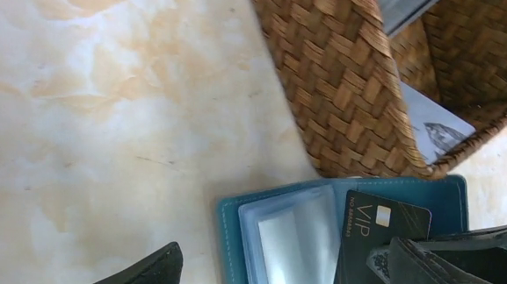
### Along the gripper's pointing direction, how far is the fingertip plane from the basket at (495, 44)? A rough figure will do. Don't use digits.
seventeen centimetres

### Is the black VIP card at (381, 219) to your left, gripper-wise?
no

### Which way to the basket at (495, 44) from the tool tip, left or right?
right

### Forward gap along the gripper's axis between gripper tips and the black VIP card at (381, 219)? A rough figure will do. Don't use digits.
four centimetres

